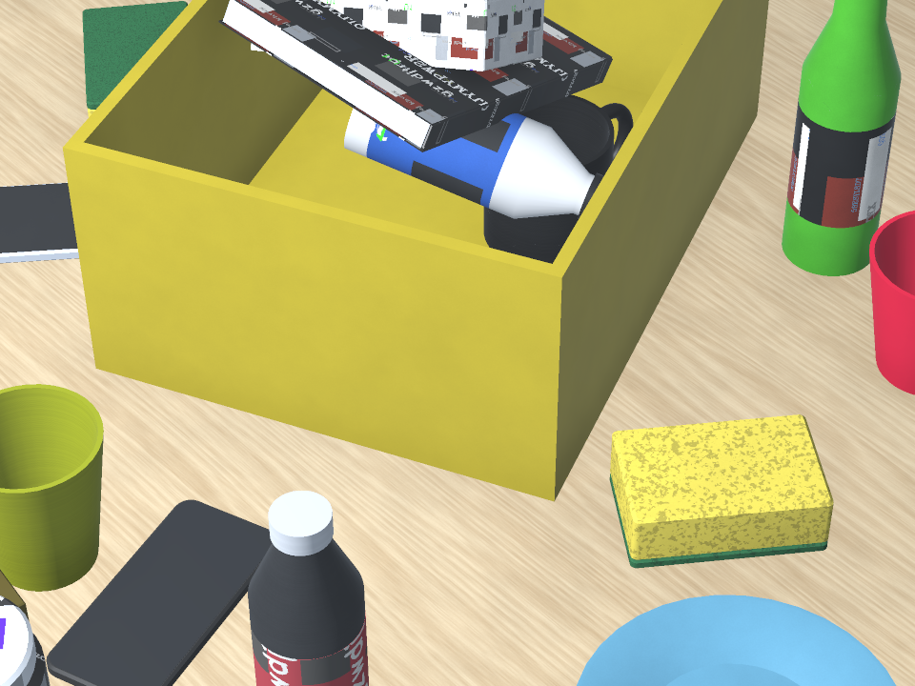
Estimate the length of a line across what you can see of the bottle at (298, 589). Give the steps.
True span ≈ 5.6 cm
Edges: (247, 592), (364, 586)
Apparent span = √((364 - 247)² + (592 - 586)²) = 117 px
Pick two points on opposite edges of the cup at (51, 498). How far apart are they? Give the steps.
True span ≈ 11.4 cm
Edges: (51, 385), (51, 590)
Apparent span = 590 - 385 = 205 px
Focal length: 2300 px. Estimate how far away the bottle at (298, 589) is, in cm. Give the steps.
Depth = focal length × true span / apparent span = 2300 × 5.6 / 117 = 110.1 cm
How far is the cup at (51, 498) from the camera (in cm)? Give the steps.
Depth = focal length × true span / apparent span = 2300 × 11.4 / 205 = 127.9 cm
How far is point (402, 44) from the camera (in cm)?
136.2
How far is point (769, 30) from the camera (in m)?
1.677
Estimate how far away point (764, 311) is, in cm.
144.8
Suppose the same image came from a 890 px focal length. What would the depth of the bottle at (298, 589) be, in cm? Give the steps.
Depth = focal length × true span / apparent span = 890 × 5.6 / 117 = 42.6 cm
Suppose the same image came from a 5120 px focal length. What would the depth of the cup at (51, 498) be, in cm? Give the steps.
Depth = focal length × true span / apparent span = 5120 × 11.4 / 205 = 284.7 cm
